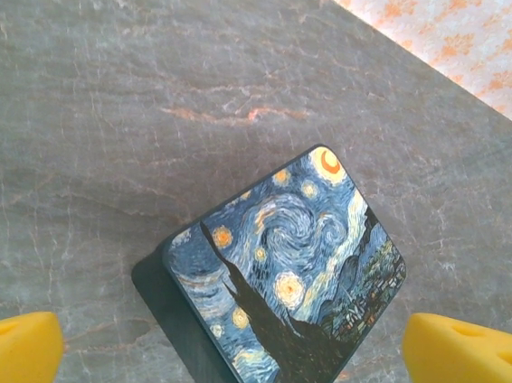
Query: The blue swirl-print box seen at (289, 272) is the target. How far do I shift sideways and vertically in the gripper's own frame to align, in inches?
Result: right by 1.4 in / down by 2.7 in
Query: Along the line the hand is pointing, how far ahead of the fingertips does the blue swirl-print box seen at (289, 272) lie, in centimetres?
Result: 11.5 cm
